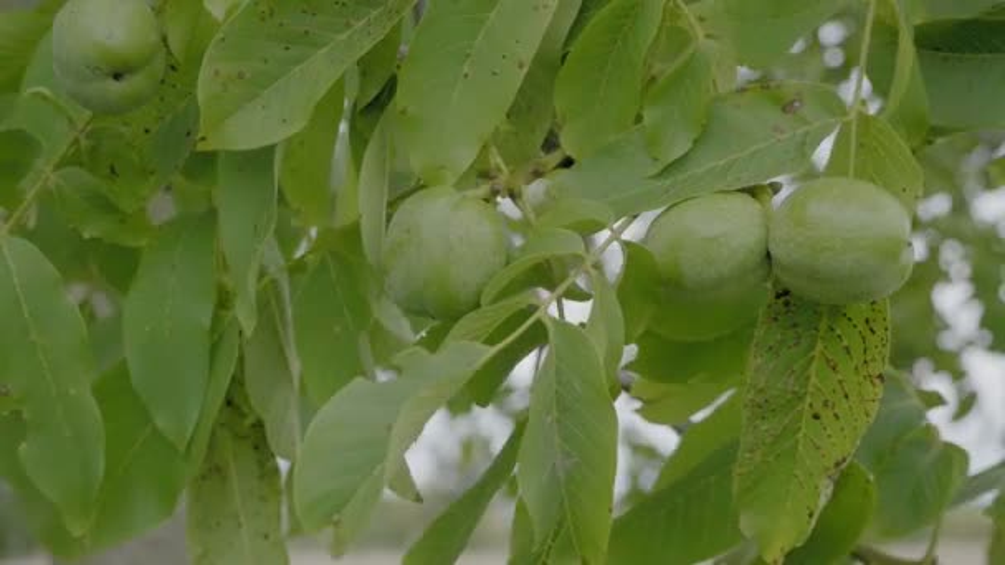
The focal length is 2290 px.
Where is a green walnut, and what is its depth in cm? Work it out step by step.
Pixel: (709, 266)
Opposite edges: (691, 341), (728, 192)
Span in the image = √((728 - 691)² + (341 - 192)²) = 154 px
Actual span ≈ 5.0 cm
Depth = focal length × actual span / span in the image = 2290 × 5.0 / 154 = 74.4 cm
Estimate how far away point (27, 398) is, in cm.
85.5
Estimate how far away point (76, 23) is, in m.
0.838
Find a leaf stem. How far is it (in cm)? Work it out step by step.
Pixel: (562, 288)
Opposite edges: (478, 365), (637, 217)
Span in the image = √((637 - 478)² + (365 - 217)²) = 217 px
Actual span ≈ 7.2 cm
Depth = focal length × actual span / span in the image = 2290 × 7.2 / 217 = 76.0 cm
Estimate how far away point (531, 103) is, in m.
0.843
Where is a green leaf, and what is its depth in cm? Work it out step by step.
Pixel: (719, 152)
Opposite edges: (557, 192), (842, 106)
Span in the image = √((842 - 557)² + (192 - 106)²) = 298 px
Actual span ≈ 10.0 cm
Depth = focal length × actual span / span in the image = 2290 × 10.0 / 298 = 76.8 cm
